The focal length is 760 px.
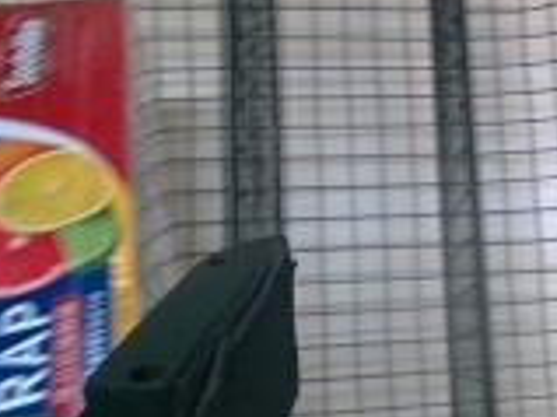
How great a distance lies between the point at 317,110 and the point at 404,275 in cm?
8.5

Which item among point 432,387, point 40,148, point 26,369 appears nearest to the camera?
point 26,369

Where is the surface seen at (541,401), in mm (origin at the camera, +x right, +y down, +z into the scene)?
(116, 86, 320)

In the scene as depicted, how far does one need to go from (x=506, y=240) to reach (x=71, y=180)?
0.196 meters

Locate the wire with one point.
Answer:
(453, 169)

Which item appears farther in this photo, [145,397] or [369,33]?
[369,33]

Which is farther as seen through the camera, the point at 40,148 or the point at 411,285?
the point at 411,285

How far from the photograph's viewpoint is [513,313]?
329mm

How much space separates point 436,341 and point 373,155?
0.292ft

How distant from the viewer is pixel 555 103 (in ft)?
1.136

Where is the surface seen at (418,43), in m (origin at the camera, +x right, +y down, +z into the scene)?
(0.066, -0.078, 0.359)

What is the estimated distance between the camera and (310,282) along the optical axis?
1.119 ft

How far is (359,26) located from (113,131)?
168 millimetres

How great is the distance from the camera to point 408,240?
1.116 feet

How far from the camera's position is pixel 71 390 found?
6.91 inches

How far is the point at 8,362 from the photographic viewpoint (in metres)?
0.184

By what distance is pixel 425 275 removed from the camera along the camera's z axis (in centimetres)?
33.7

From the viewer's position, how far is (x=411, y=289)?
0.336 meters
